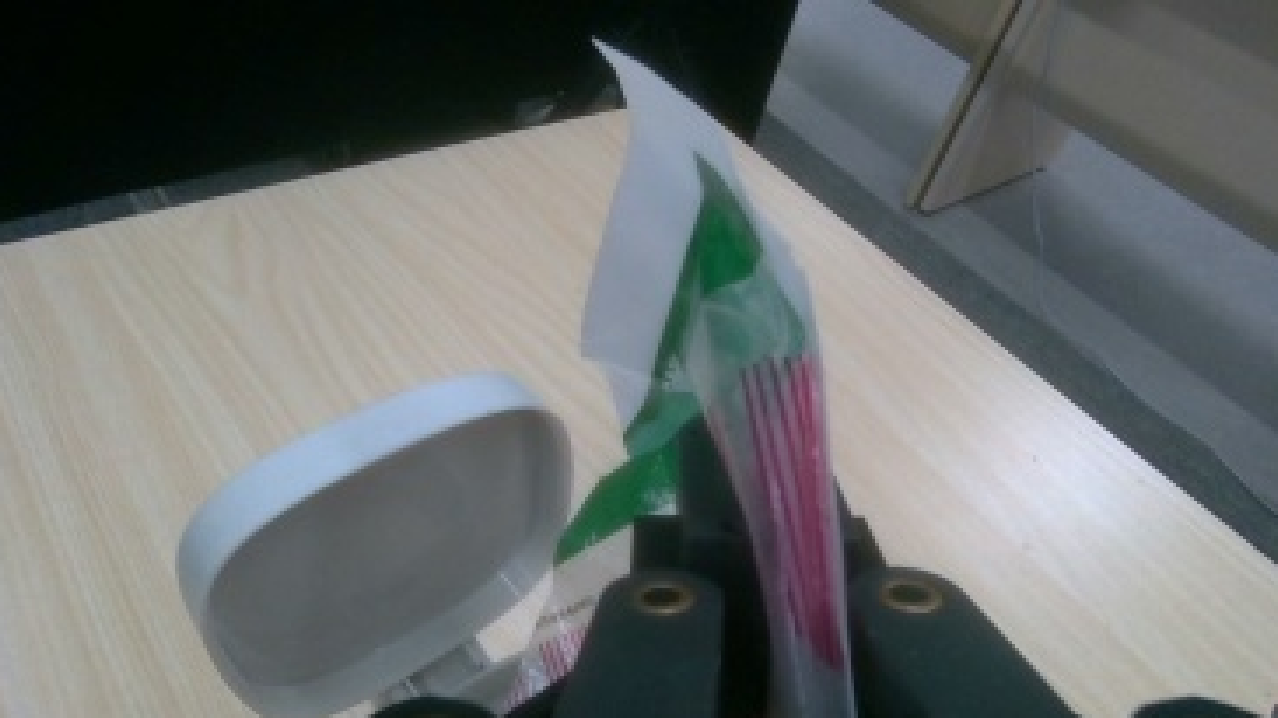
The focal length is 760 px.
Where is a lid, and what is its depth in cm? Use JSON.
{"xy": [372, 534], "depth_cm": 13.7}
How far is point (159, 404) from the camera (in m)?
0.328
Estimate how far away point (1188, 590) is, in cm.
36.5
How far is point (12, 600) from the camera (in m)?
0.267
